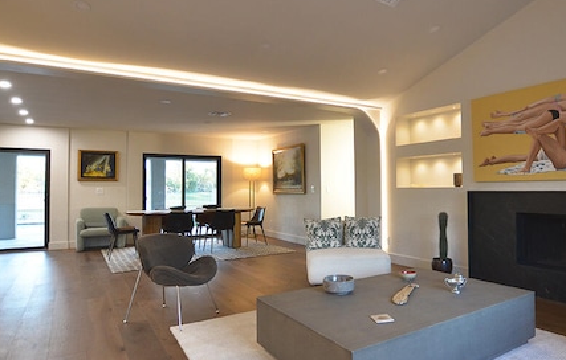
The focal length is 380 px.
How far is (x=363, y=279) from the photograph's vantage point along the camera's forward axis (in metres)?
3.30

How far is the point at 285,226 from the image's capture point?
30.3 feet

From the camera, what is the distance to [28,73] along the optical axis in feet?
15.4

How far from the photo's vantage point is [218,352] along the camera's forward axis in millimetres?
2875

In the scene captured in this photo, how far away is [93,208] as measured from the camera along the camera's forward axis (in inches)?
348

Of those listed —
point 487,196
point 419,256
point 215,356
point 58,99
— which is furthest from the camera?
point 58,99

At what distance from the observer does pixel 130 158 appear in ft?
31.1

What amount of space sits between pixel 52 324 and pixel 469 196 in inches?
180

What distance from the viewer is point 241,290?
15.3 ft

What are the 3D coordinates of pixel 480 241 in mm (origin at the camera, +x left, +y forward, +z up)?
(-2435, 4396, -758)

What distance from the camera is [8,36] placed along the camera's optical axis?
381 centimetres

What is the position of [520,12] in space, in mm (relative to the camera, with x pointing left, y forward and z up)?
(-2664, 3919, 1884)

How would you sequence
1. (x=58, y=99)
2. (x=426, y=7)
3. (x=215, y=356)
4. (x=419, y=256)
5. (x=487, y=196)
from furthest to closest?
(x=58, y=99) > (x=419, y=256) > (x=487, y=196) > (x=426, y=7) > (x=215, y=356)

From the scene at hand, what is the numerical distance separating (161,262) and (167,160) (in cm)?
639

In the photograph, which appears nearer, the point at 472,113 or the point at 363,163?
the point at 472,113

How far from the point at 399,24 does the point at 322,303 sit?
9.69 ft

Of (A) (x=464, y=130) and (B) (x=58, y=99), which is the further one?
(B) (x=58, y=99)

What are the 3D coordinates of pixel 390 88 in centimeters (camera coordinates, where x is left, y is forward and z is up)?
(-160, 543, 136)

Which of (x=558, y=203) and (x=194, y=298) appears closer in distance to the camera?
(x=558, y=203)

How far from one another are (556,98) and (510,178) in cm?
97

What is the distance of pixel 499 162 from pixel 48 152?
879cm

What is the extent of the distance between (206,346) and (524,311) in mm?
2374

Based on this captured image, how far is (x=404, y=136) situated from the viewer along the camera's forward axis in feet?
18.9
